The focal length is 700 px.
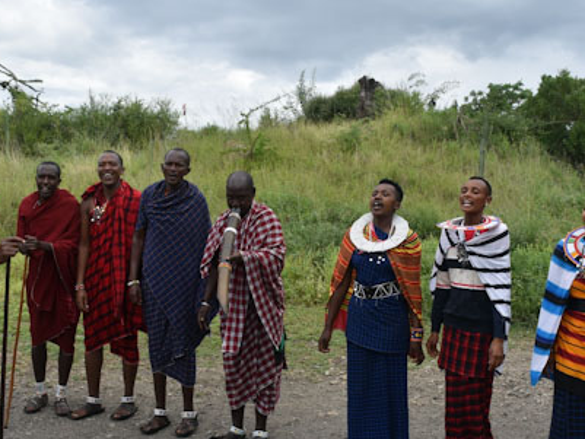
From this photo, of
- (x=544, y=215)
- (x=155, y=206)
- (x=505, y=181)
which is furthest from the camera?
(x=505, y=181)

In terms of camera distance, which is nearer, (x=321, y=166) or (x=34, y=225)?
(x=34, y=225)

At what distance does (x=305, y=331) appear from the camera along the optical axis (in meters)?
7.55

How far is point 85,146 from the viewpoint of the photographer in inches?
616

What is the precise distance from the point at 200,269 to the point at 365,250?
3.92ft

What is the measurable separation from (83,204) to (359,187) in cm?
824

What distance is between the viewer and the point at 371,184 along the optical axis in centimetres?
1296

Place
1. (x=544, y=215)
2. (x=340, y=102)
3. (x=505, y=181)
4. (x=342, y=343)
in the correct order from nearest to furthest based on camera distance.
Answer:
(x=342, y=343)
(x=544, y=215)
(x=505, y=181)
(x=340, y=102)

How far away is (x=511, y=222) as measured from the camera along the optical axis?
10692 mm

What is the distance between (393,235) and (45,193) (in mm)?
2517

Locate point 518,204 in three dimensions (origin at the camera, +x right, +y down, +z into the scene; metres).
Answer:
(3.90, -0.25, 12.06)

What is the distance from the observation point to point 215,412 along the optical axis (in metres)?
5.21

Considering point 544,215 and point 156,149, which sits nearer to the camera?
point 544,215

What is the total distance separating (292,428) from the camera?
4.89 m

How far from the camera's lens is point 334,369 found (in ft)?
20.9

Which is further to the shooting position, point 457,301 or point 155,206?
point 155,206

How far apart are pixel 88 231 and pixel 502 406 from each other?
3.45 m

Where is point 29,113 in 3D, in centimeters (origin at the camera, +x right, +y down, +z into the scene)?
(-640, -259, 1722)

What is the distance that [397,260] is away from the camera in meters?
3.90

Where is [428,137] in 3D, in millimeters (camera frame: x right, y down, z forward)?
(3044, -1829, 15732)

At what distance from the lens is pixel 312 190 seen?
41.0ft

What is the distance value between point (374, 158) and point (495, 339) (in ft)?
35.2

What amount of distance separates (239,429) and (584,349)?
2.22 metres
